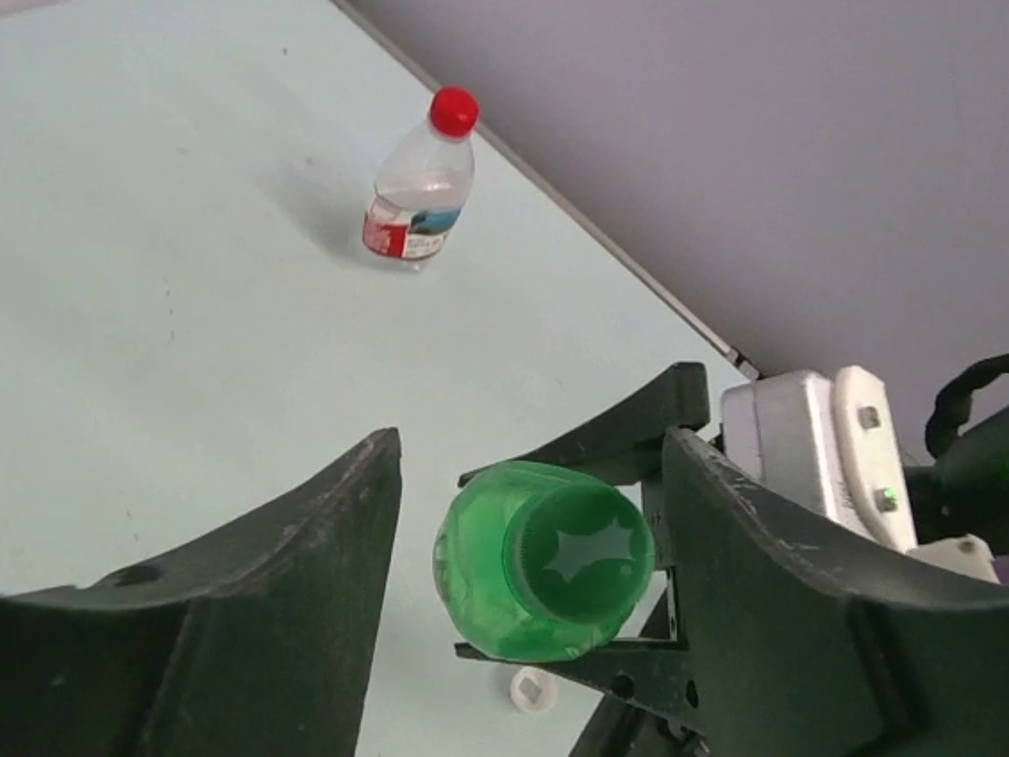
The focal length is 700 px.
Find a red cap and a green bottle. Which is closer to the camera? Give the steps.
Red cap: pixel (452, 108), depth ≈ 46.2 cm
Green bottle: pixel (543, 550), depth ≈ 14.8 cm
Comparison: 14.8 < 46.2
Closer to the camera: green bottle
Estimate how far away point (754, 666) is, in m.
0.09
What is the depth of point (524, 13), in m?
0.69
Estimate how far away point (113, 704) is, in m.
0.06
